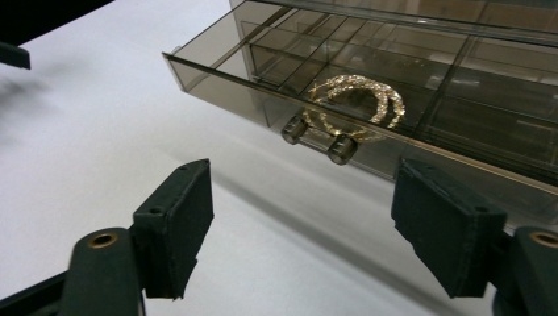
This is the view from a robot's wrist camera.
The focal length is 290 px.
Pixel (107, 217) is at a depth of 8.7 inches.
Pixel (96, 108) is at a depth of 12.7 inches.
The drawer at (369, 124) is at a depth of 4.5 inches.
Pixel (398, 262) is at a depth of 6.7 inches.
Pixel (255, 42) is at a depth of 8.7 inches.
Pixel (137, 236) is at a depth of 2.6 inches.
